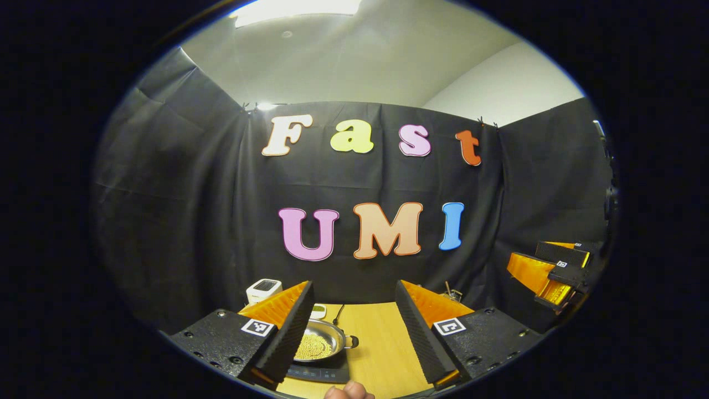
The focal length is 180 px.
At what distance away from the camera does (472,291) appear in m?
0.89

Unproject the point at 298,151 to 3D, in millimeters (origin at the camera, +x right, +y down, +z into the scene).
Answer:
(-301, -303, 871)

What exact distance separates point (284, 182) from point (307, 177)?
0.12m

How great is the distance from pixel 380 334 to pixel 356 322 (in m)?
0.15

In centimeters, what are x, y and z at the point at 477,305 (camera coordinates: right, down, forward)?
(86.8, 83.2, 81.2)

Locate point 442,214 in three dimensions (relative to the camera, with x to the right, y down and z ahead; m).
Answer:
(0.475, 0.075, 0.874)

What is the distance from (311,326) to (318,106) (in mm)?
1277

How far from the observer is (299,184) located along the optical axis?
85.1cm

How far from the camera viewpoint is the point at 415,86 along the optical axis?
1575mm

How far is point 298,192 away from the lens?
2.776ft

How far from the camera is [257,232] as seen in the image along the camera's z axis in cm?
82.0

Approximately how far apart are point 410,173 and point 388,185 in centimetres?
14.3

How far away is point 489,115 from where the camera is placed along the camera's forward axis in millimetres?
879

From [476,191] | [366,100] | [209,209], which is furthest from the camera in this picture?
[366,100]

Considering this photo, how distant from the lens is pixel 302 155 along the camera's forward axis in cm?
86.8

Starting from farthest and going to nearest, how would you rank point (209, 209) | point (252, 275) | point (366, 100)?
1. point (366, 100)
2. point (252, 275)
3. point (209, 209)

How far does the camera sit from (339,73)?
1406mm

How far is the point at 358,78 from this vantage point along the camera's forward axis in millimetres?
1508

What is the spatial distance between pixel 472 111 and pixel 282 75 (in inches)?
75.28

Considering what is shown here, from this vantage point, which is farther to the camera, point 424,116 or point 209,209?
point 424,116

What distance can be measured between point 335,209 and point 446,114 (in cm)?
99.7

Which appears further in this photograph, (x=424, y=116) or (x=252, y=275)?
(x=424, y=116)
